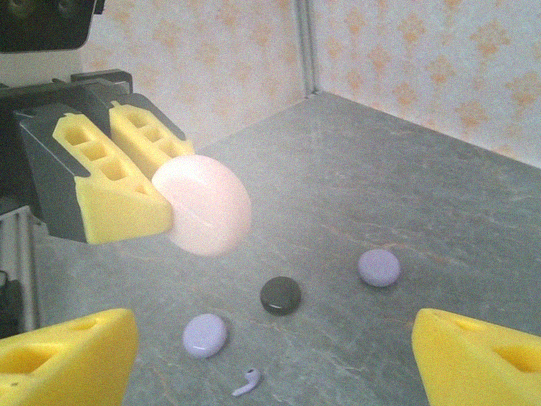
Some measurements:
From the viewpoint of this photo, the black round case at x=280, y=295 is thirty-eight centimetres away.
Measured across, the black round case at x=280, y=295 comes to five centimetres.
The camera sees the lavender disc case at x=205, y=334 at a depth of thirty-six centimetres.
